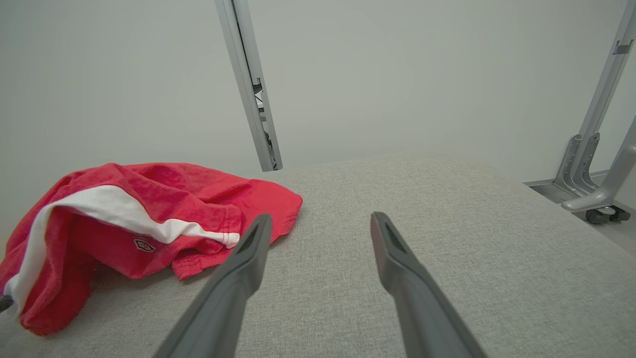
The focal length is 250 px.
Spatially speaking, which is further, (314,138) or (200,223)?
(314,138)

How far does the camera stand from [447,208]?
0.290 metres

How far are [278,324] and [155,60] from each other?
67.0 centimetres

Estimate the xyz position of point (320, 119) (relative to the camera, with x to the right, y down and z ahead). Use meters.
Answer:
(0.008, -0.163, 0.686)

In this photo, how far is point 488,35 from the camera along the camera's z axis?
0.597 meters

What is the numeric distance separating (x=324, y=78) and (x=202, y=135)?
0.368 m

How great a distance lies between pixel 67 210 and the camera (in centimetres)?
17.4

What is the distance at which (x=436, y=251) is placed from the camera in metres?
0.232

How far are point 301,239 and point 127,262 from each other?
0.531 feet

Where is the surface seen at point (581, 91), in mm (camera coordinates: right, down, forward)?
(770, -252, 675)

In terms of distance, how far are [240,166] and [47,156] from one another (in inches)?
20.92

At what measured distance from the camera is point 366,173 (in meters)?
0.398

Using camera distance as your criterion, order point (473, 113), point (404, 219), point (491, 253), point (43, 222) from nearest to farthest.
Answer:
1. point (43, 222)
2. point (491, 253)
3. point (404, 219)
4. point (473, 113)

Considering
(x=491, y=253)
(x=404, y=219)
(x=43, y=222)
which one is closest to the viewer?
(x=43, y=222)

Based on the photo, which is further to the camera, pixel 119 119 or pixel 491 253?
pixel 119 119

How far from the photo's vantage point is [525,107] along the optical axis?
2.266 feet

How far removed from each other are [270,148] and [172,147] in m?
0.270

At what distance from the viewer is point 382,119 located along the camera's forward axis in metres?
0.693

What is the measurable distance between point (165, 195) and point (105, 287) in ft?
0.361

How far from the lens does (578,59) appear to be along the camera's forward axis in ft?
2.067

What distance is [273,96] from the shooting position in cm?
65.2

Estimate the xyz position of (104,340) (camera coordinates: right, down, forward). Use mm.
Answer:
(-176, 134, 192)

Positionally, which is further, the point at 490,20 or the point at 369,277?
the point at 490,20
